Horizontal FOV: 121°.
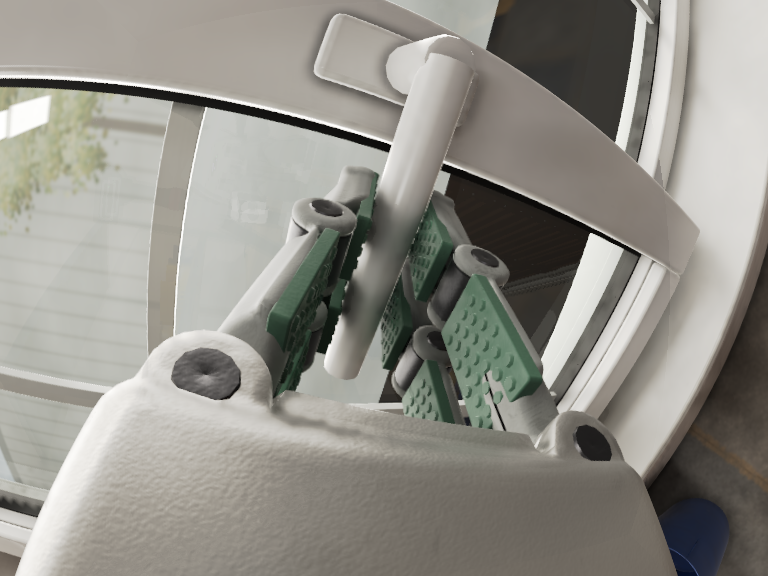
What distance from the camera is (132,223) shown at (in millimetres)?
1520

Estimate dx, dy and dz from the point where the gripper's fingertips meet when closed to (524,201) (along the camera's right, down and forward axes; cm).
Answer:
(10.0, -5.0, 10.8)

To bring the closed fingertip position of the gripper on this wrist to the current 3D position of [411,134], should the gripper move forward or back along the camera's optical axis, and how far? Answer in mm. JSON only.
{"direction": "back", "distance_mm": 26}

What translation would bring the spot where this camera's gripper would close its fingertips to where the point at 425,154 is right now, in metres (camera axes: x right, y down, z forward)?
(0.014, -0.030, -0.024)

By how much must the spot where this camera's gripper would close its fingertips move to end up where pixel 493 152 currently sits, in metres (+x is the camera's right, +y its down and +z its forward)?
(0.057, -0.058, 0.041)

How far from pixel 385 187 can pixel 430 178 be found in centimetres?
1.4

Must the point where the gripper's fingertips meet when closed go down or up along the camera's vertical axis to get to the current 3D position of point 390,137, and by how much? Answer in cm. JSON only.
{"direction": "up", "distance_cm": 5.5}

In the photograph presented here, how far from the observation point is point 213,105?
145 mm

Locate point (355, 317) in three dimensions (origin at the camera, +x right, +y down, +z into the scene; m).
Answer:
(-0.010, 0.010, 0.127)

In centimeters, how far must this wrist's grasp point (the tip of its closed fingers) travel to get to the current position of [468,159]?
7.8

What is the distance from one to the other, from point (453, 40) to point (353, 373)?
0.125 meters

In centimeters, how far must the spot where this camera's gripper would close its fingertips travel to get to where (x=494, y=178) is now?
9.1

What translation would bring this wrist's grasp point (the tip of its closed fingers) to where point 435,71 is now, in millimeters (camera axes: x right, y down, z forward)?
(17, -55, -33)

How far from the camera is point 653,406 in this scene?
0.364m

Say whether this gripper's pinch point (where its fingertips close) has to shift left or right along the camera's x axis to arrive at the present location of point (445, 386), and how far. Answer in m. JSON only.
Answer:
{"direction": "right", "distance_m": 0.018}

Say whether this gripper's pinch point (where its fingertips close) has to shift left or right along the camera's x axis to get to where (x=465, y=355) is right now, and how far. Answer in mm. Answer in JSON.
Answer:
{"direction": "right", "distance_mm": 20}

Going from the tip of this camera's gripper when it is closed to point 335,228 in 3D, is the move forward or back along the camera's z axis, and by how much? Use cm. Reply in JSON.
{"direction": "back", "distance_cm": 4.9}

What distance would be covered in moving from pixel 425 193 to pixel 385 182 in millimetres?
13

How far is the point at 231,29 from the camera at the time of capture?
10.5 cm

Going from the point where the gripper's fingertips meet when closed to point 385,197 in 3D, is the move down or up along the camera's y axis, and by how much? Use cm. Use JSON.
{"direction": "up", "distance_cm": 1.8}
